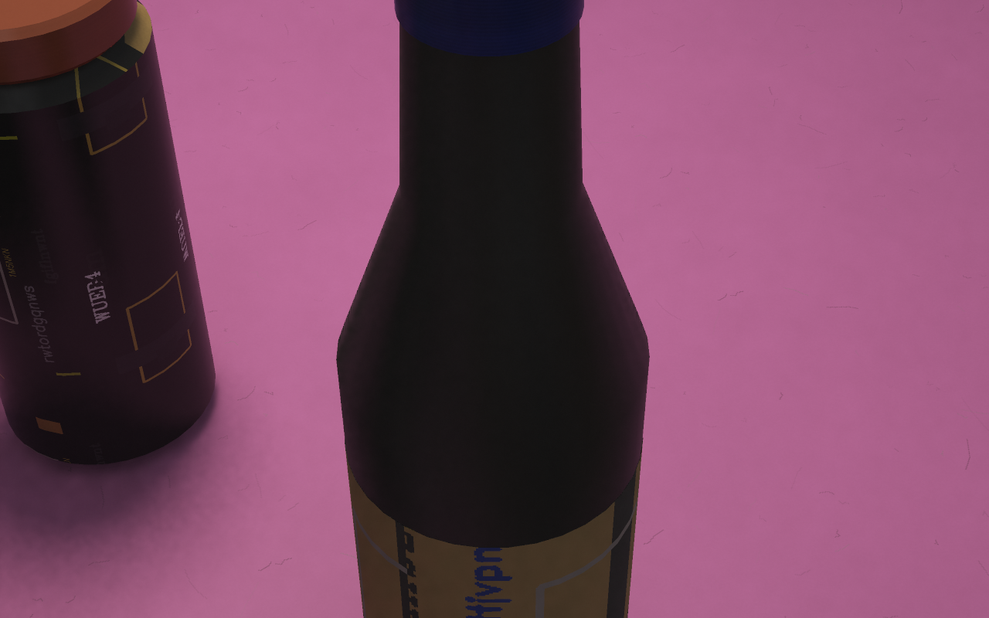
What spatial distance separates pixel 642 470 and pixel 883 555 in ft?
0.24

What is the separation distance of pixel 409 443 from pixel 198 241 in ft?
0.91

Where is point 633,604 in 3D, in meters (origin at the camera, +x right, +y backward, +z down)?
(0.038, -0.419, 0.081)

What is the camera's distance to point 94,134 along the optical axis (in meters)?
0.38

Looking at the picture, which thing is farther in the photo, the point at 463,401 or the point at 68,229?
the point at 68,229

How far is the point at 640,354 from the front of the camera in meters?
0.29

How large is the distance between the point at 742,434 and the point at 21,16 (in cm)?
23.9

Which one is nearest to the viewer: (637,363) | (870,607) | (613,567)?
(637,363)

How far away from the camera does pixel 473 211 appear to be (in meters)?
0.25

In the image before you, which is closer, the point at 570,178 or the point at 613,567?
the point at 570,178

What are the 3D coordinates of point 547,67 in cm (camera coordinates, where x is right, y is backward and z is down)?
(0.8, -23.8, -3.7)

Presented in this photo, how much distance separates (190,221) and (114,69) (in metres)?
0.17

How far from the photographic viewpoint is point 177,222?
1.383 feet

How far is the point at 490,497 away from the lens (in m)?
0.28

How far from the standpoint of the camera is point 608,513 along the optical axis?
0.30 meters

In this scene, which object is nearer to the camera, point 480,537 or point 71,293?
point 480,537

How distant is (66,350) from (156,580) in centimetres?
6.8

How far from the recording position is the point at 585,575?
30.4 centimetres

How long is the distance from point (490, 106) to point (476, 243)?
2.7cm

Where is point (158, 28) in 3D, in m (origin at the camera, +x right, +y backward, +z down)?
(-0.139, -0.634, -0.116)

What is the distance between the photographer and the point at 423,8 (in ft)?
0.76

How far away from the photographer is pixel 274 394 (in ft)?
1.57

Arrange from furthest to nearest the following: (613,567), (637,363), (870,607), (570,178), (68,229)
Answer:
(870,607), (68,229), (613,567), (637,363), (570,178)
